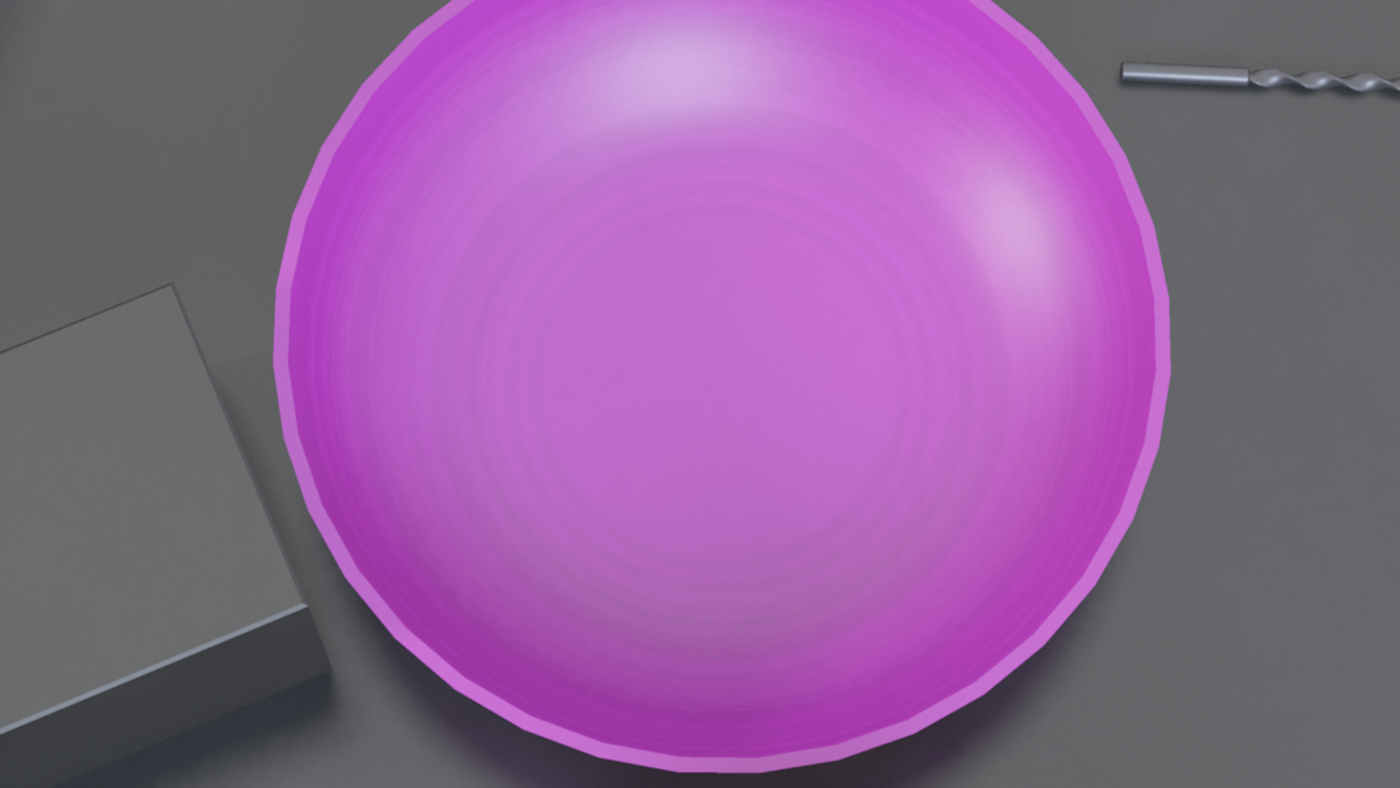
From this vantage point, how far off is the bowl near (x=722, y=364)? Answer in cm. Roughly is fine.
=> Depth: 89 cm.
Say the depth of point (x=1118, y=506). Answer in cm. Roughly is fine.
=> Roughly 84 cm from the viewpoint.
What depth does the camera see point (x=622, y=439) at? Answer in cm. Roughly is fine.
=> The camera is 88 cm from point (x=622, y=439).
